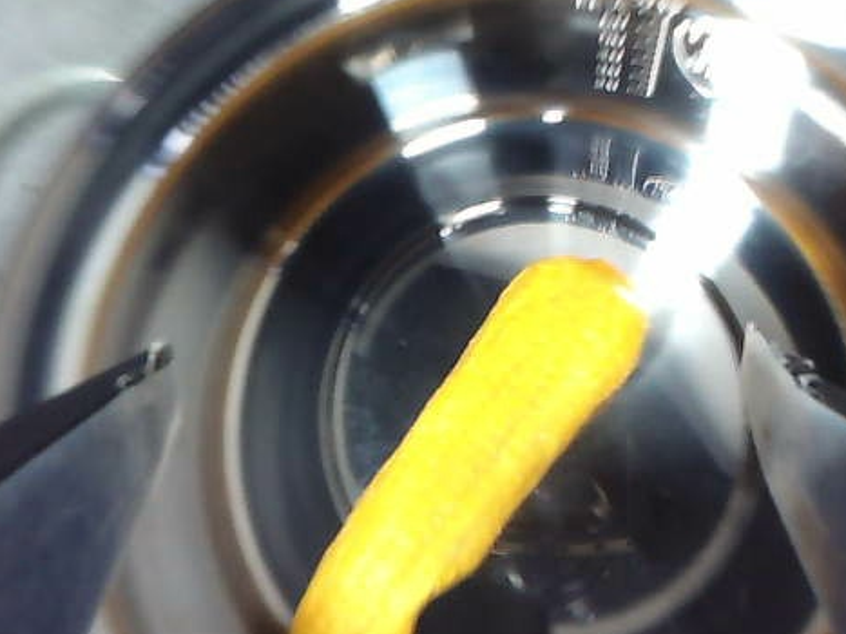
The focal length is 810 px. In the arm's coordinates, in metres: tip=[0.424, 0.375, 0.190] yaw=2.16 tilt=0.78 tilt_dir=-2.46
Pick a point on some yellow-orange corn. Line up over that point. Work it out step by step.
Yellow-orange corn: pixel (488, 457)
Going straight down, the gripper lands at: (490, 436)
Offset right in the picture ~ -0.001 m
Offset up in the picture ~ -0.004 m
Picture right, in the arm's axes = (cos(yaw), sin(yaw)) = (cos(2.16), sin(2.16)) = (-0.556, 0.831)
Picture up, in the arm's axes = (-sin(yaw), cos(yaw)) = (-0.831, -0.556)
Move = offset right * picture right + offset up * picture up = -0.001 * (-0.556, 0.831) + (-0.004) * (-0.831, -0.556) = (0.004, 0.001) m
Target = tip + move = (0.424, 0.375) + (0.004, 0.001) = (0.428, 0.376) m
Length of the move = sqrt(0.004**2 + 0.001**2) = 0.004 m
Already lined up (within 0.02 m)? 0.004 < 0.02, so yes
